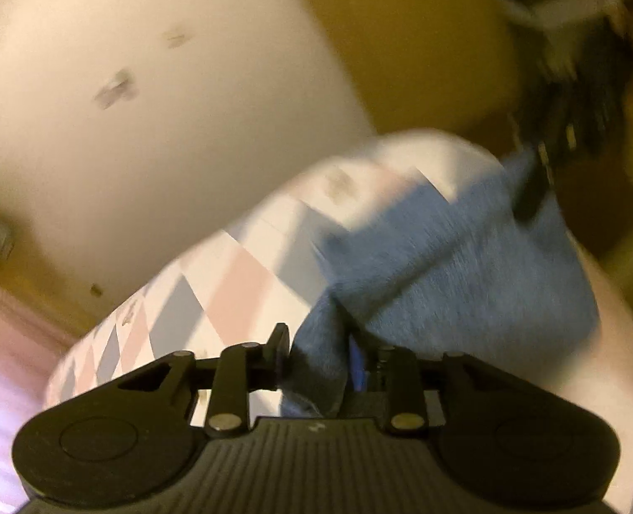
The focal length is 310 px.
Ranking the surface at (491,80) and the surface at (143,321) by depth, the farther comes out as the surface at (491,80).
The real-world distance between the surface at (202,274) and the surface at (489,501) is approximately 56.7 cm.
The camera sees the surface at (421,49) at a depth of 102.7 cm.
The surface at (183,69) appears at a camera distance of 101.3 cm.
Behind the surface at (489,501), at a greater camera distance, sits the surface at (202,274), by 51.4 cm.
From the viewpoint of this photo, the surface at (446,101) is 121.0 cm away.
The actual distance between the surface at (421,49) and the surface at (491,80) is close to 43.8 cm.
